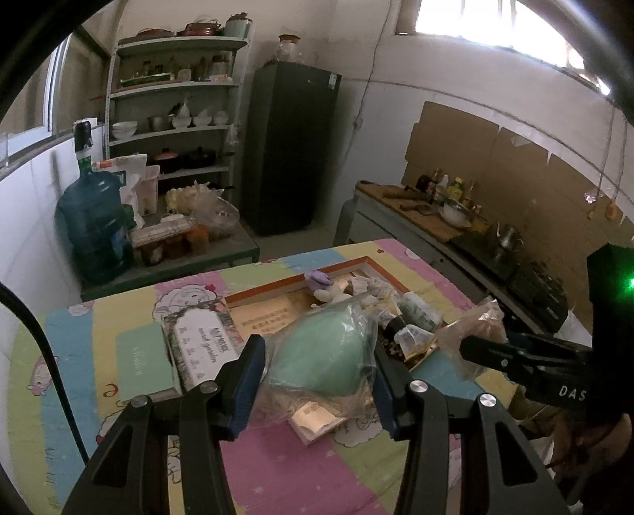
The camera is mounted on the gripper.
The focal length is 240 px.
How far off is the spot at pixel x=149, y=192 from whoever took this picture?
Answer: Approx. 1.01 m.
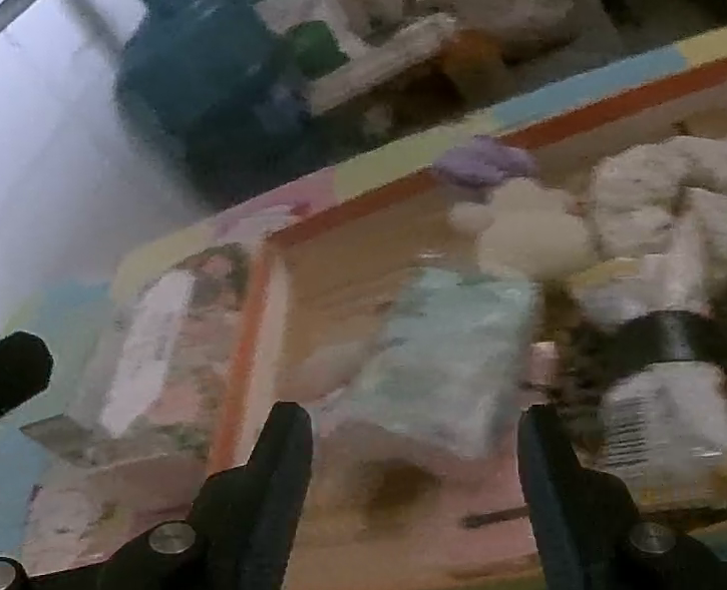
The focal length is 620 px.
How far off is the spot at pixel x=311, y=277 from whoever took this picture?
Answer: Approx. 0.38 m.
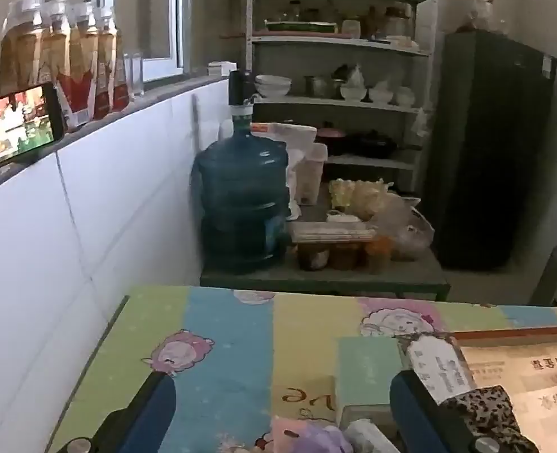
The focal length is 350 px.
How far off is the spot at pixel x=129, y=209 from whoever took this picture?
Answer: Approx. 0.57 m.
